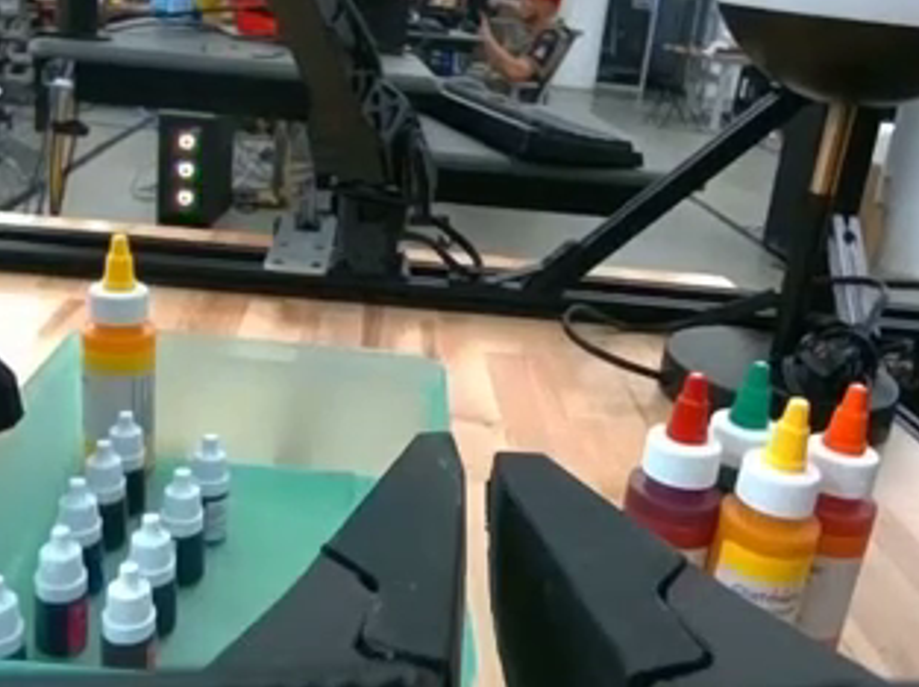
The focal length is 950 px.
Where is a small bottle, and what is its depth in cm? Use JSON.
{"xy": [764, 529], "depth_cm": 35.7}
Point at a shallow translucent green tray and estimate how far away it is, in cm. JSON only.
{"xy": [315, 409], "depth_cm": 58.7}
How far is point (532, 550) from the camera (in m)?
0.081
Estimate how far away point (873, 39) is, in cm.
64.8
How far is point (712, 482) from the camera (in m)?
0.365
